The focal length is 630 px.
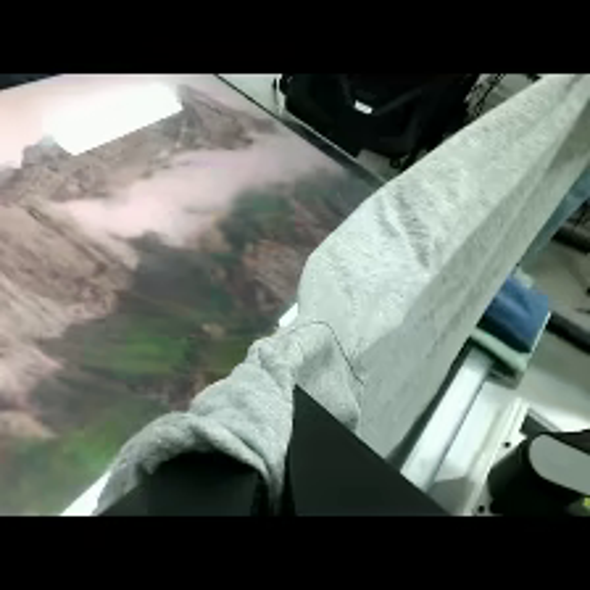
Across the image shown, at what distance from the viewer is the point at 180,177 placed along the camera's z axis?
1126mm

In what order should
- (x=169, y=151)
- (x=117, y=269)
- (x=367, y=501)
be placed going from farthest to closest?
(x=169, y=151) → (x=117, y=269) → (x=367, y=501)

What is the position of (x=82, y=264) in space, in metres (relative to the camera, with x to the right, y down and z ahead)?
(-0.274, -0.058, 0.902)

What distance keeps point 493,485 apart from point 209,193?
2.184 ft

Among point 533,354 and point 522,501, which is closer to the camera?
point 522,501

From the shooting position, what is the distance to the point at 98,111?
1172 mm

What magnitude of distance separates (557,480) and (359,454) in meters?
0.70

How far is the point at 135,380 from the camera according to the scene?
0.80 meters

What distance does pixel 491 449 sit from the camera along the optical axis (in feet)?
2.92

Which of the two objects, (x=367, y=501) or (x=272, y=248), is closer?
(x=367, y=501)

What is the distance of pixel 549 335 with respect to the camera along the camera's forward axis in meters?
1.14

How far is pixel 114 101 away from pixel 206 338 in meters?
0.59

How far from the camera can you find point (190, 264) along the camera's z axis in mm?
981

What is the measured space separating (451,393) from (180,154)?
64.9 cm

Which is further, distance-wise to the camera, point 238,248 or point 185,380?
point 238,248

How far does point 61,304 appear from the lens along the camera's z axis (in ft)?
2.76

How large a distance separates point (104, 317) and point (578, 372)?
2.618 feet

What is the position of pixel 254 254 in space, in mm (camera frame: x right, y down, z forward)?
(-35, -85, 1052)

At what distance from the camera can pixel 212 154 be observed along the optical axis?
1.22 meters

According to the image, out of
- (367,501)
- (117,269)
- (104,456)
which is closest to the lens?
(367,501)

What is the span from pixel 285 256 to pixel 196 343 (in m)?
0.27

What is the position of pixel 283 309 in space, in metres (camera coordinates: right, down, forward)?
(0.012, 0.007, 0.987)

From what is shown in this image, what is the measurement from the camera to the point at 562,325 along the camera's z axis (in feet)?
3.90
